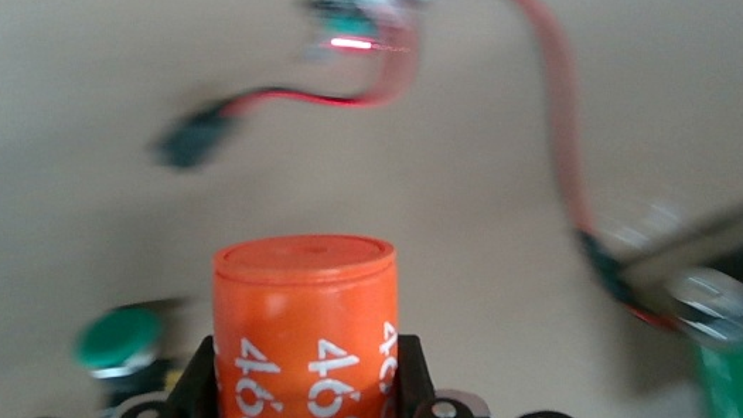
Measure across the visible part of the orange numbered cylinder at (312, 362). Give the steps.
Physical size ≈ 4.4 cm
Endpoints: (217, 362), (396, 362)
Apparent size = 396 − 217 = 179 px
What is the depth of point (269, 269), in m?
0.124
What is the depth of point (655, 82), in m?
0.288
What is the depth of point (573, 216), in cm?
30.8
